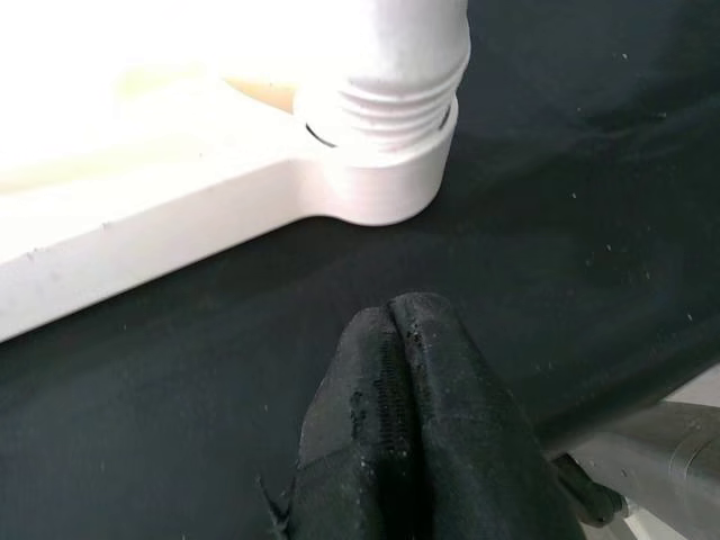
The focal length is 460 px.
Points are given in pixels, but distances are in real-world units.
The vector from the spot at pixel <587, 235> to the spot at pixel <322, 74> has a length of 14.1cm.
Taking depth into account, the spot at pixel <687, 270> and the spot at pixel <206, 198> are 20.9cm apart.
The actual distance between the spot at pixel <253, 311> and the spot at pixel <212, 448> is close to 5.5cm.
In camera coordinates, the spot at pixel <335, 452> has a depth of 6.1cm.
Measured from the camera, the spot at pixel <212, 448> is 17.3cm away.
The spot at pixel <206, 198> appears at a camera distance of 17.3cm.
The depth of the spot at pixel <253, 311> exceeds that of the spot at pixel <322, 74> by 4.9cm.
